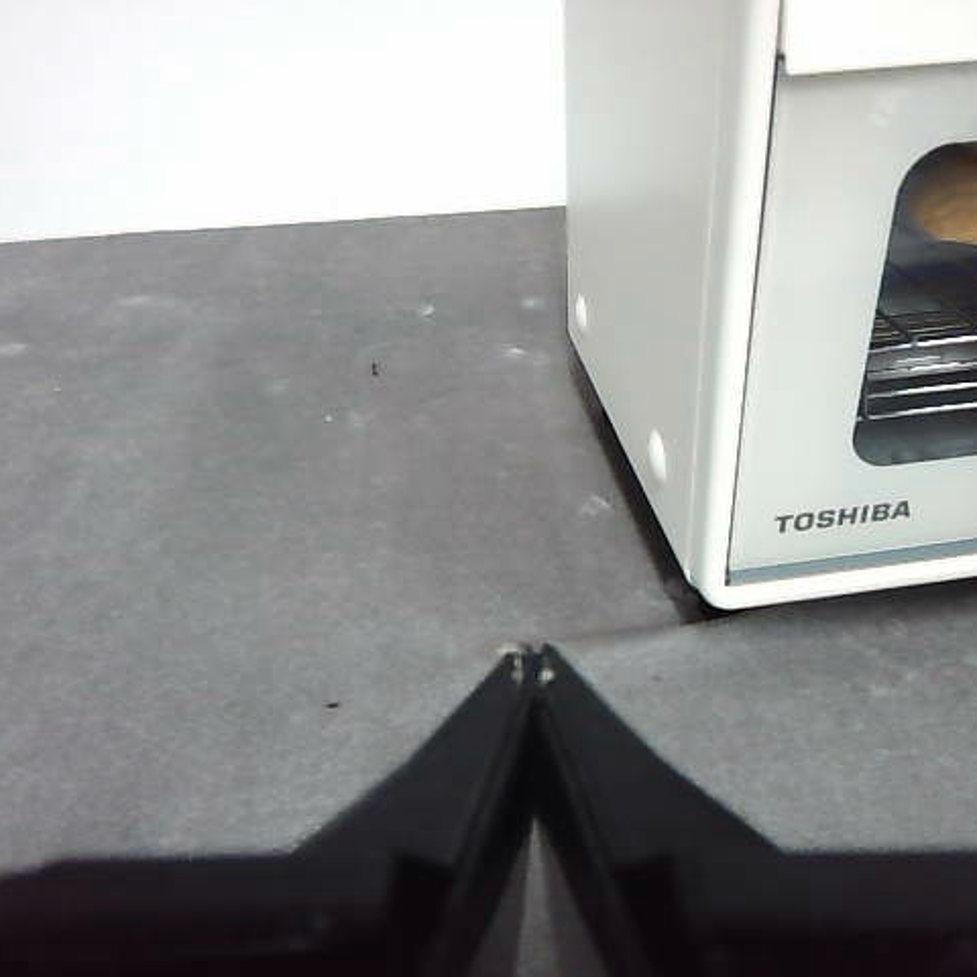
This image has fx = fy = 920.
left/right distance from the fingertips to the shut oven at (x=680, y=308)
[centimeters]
Roughly 3.9 centimeters to the right for the shut oven at (x=680, y=308).
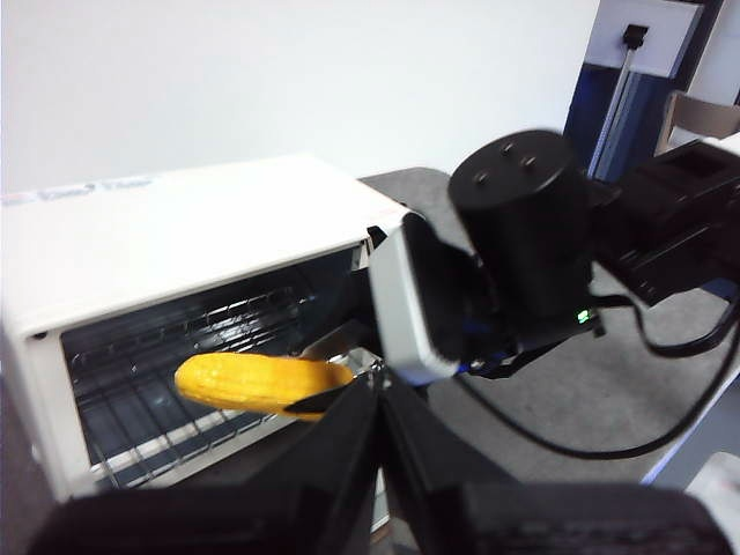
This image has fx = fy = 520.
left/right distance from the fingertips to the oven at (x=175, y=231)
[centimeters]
Roughly 16.3 centimeters to the left for the oven at (x=175, y=231).
